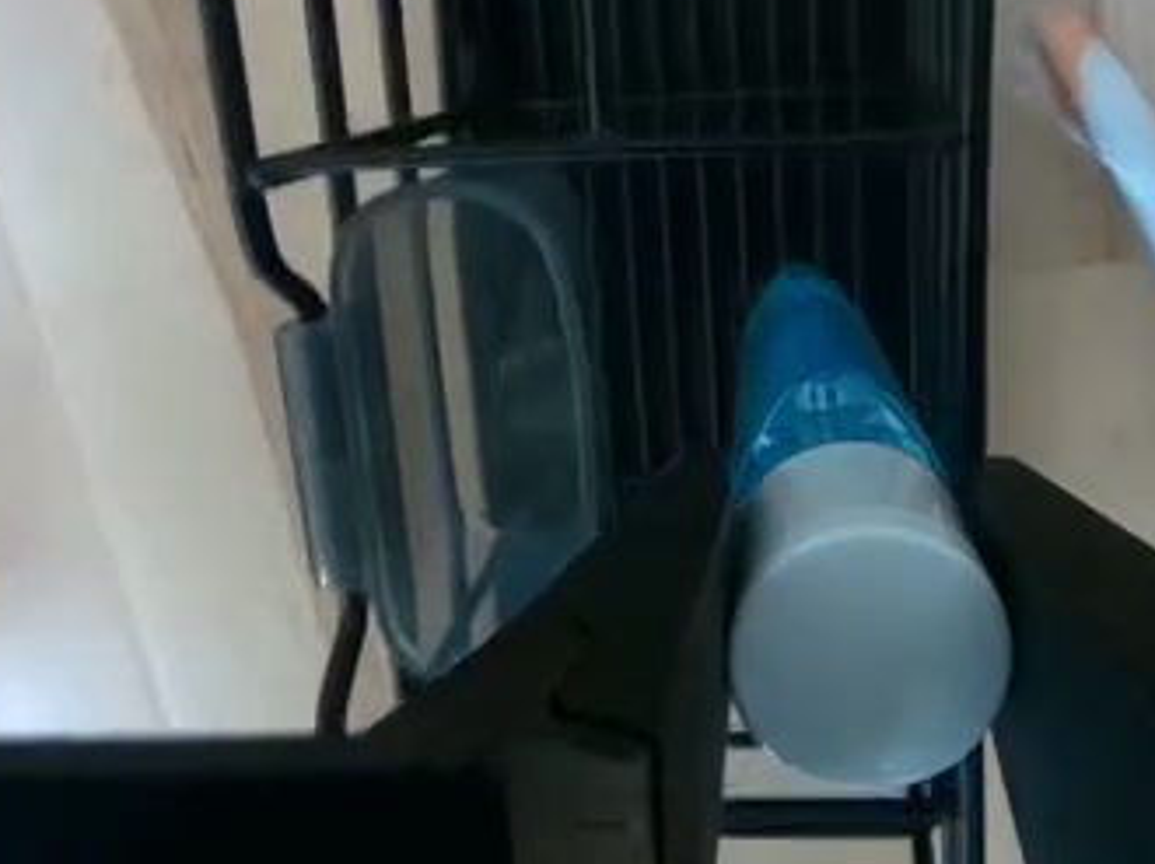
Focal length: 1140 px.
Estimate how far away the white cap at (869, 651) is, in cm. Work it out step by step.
Real size ≈ 2.6 cm
Edges: (869, 445), (869, 785)
Size in pixels = 785 − 445 = 340 px
Depth = focal length × real size ÷ size in pixels = 1140 × 2.6 ÷ 340 = 8.7 cm
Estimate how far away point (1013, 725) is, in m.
0.086
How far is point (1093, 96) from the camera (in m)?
0.188
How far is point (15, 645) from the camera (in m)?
0.248
